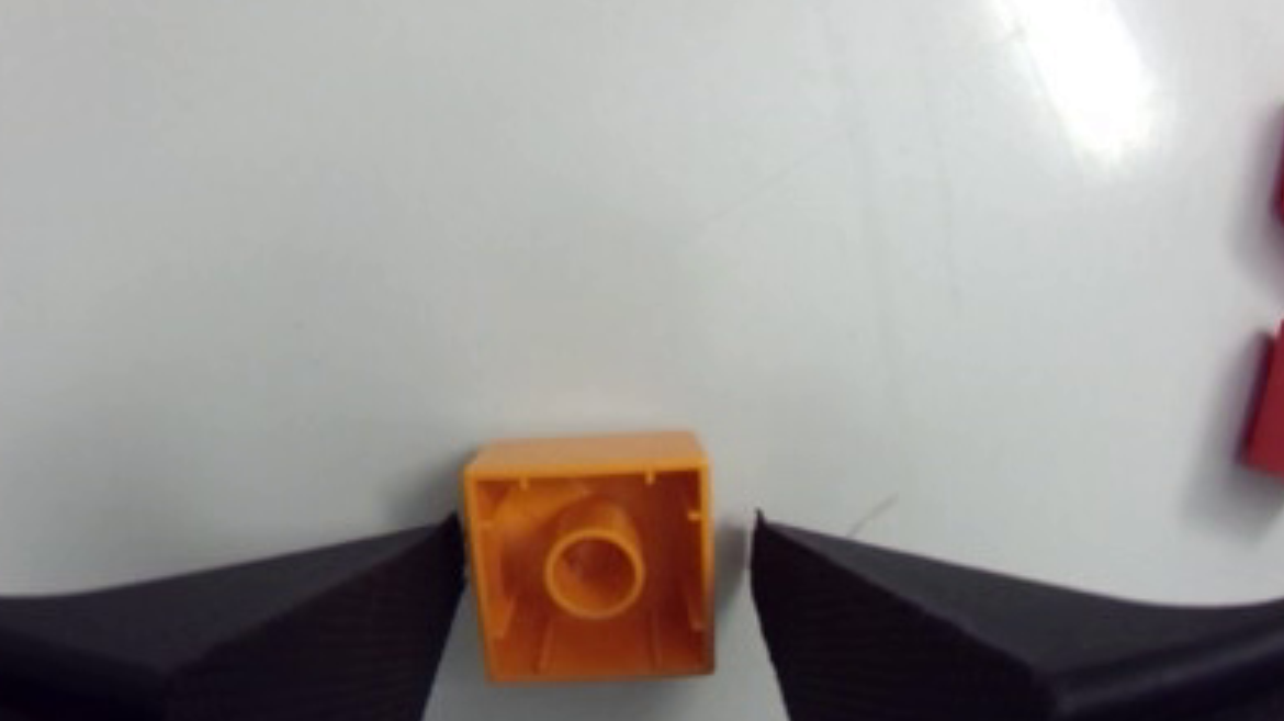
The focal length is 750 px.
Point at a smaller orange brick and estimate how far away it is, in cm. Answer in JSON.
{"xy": [587, 508], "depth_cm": 9.7}
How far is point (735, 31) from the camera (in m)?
0.11
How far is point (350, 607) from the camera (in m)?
0.07
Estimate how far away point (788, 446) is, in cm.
11.6
